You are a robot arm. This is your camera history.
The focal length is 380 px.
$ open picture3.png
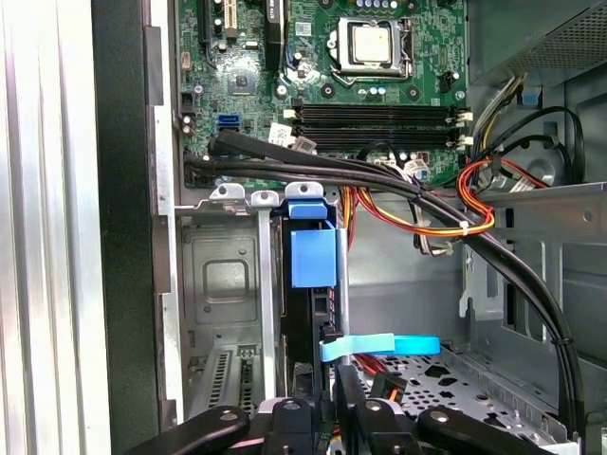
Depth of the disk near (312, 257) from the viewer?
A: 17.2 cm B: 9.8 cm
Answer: A
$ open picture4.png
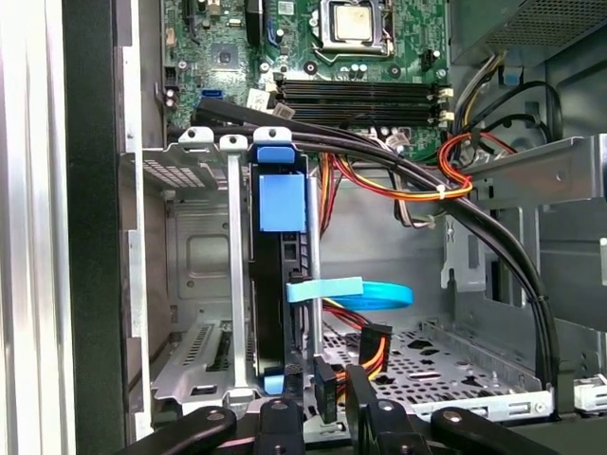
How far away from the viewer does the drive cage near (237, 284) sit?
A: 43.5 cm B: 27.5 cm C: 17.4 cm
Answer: C
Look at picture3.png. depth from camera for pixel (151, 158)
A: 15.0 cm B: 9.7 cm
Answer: A
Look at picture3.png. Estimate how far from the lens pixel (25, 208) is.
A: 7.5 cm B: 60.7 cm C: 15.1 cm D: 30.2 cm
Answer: D
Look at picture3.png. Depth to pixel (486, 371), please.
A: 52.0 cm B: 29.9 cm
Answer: B
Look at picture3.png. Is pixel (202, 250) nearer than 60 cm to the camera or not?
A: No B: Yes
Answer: B
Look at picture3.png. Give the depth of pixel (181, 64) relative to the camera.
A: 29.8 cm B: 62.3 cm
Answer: A
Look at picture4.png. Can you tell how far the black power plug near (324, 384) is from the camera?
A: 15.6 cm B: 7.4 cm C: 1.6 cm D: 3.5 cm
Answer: A
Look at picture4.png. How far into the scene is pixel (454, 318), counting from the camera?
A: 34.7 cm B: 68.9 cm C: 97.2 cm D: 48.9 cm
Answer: A
